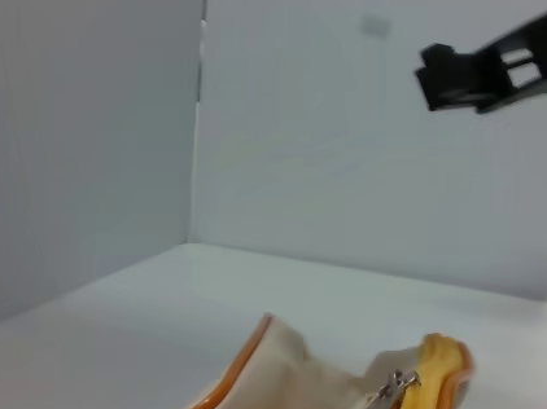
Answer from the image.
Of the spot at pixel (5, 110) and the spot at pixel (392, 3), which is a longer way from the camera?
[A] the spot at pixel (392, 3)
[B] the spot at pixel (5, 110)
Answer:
A
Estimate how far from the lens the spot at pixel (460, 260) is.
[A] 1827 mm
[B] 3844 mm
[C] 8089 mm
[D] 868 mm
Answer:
D
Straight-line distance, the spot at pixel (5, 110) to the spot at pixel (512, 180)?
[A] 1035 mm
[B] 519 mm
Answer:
B
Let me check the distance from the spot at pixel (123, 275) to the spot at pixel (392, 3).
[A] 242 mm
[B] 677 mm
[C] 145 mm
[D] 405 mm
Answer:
D
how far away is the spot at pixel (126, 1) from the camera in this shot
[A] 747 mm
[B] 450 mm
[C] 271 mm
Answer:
A
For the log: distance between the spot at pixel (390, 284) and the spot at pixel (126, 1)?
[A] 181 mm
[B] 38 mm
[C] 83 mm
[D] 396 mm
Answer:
D
